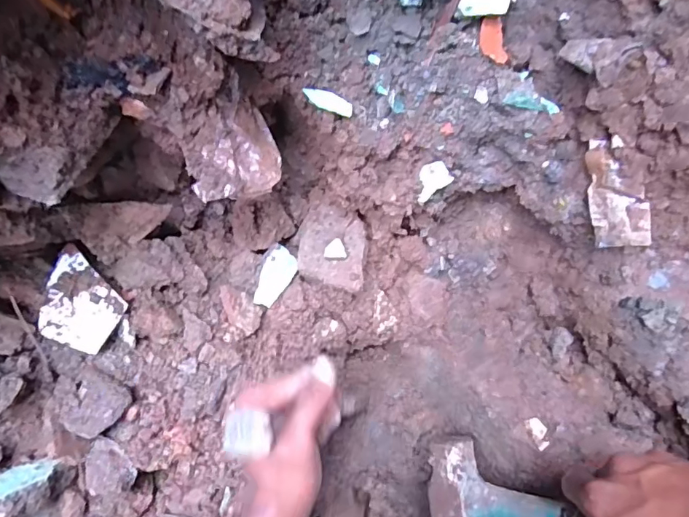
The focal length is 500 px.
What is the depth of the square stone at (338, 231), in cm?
46.3
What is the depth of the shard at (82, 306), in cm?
40.3
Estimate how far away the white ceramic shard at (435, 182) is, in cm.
43.0
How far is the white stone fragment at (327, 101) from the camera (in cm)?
38.1
